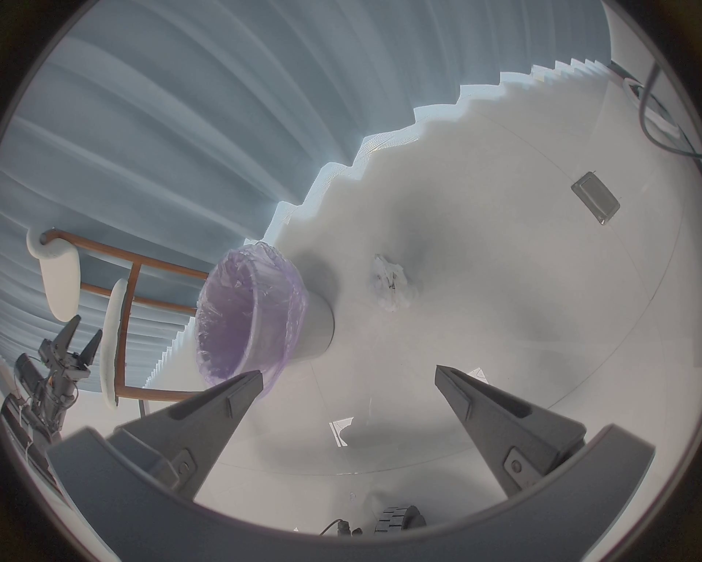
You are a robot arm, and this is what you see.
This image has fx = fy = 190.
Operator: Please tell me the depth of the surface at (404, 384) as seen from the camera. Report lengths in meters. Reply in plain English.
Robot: The depth of the surface at (404, 384) is 0.34 meters.
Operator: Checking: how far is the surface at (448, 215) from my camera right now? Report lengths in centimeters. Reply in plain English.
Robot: The surface at (448, 215) lies at roughly 39 centimeters from the camera.
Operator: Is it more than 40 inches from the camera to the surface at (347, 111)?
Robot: no
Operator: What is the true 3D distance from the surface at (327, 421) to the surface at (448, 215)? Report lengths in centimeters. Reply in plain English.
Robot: As the crow flies, the surface at (327, 421) to the surface at (448, 215) is 56 centimeters.
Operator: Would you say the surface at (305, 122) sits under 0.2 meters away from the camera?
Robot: no
